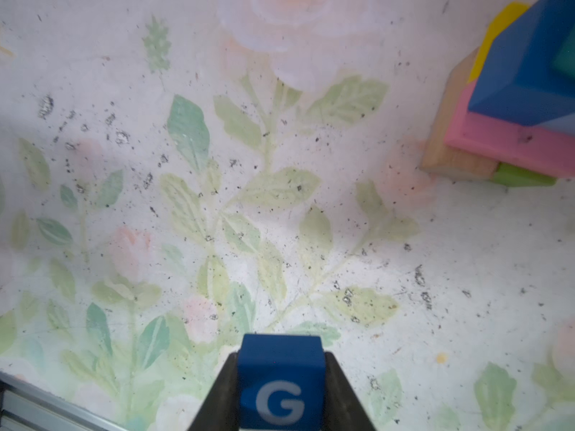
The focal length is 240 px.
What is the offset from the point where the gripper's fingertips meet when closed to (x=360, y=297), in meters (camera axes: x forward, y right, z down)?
(0.087, 0.058, 0.003)

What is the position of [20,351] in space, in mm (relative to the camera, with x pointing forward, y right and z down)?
(219, -258, 122)

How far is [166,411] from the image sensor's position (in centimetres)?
20.7

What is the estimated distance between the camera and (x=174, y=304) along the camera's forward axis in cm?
19.6

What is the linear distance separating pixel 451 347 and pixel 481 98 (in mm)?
156

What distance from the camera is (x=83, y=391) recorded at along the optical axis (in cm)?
21.5

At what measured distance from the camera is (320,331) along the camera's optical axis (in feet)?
0.605

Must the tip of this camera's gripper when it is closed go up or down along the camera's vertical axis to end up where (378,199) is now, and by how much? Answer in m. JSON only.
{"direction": "up", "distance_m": 0.065}

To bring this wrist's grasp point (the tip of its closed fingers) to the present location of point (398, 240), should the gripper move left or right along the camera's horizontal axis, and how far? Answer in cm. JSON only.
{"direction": "right", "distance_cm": 8.2}

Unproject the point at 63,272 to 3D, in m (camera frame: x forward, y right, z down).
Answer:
(0.205, -0.197, 0.047)

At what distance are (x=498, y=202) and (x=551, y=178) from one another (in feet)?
0.110

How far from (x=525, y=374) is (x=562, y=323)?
42 millimetres

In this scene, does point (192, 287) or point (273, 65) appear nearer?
point (273, 65)

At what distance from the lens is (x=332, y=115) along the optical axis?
6.71 inches

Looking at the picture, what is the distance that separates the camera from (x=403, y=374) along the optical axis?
0.592ft

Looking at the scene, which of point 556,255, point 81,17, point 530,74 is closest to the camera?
point 530,74

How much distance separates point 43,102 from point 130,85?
78mm

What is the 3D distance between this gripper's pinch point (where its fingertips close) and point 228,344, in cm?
12.0

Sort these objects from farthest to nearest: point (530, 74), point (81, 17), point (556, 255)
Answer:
point (81, 17), point (556, 255), point (530, 74)

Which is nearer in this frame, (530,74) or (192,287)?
(530,74)

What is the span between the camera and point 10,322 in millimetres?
217

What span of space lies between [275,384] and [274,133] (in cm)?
14.5

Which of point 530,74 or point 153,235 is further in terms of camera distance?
point 153,235

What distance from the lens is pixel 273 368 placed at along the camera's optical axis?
0.260ft

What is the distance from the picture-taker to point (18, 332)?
0.217 metres

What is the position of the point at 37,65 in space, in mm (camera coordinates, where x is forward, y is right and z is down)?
(191, -196, -110)

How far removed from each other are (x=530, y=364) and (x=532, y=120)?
163 millimetres
